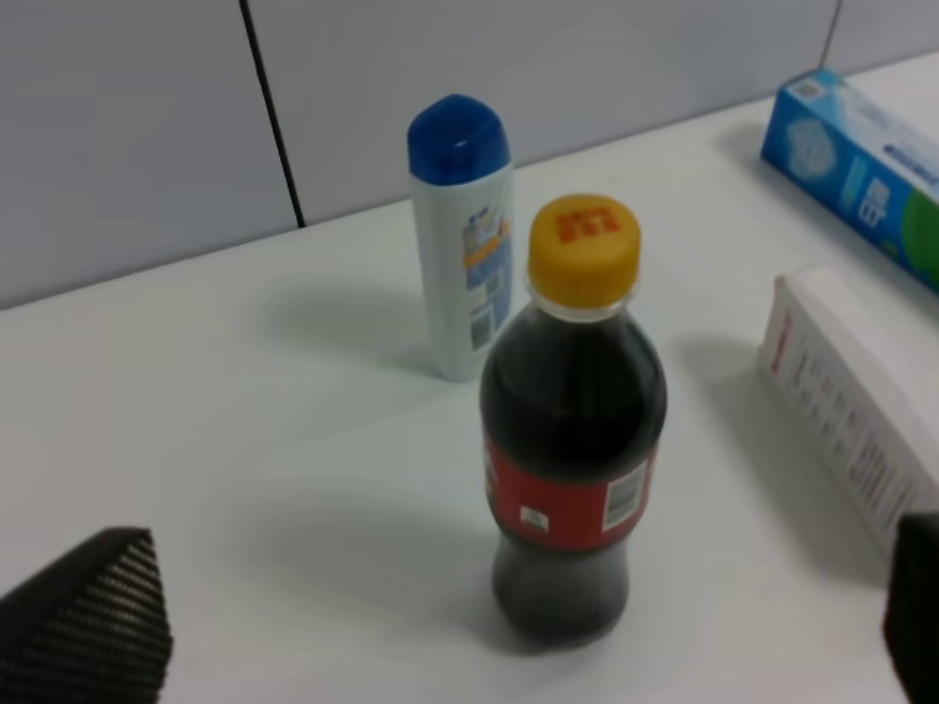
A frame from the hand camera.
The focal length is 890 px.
[INFO] grip width for the shampoo bottle: 4.4 centimetres
